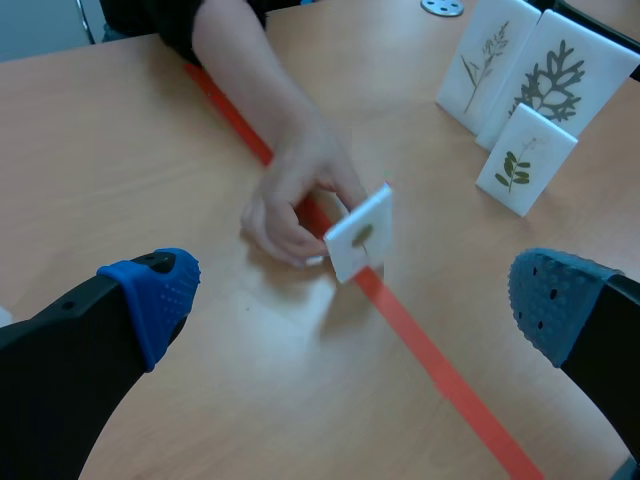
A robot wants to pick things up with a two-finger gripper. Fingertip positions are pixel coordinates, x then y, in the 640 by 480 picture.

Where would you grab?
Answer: [[340, 213], [387, 252]]

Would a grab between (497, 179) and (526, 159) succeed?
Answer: No

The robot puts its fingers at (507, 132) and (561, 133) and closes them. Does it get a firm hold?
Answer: No

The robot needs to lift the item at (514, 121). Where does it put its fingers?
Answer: [[489, 125], [572, 173]]

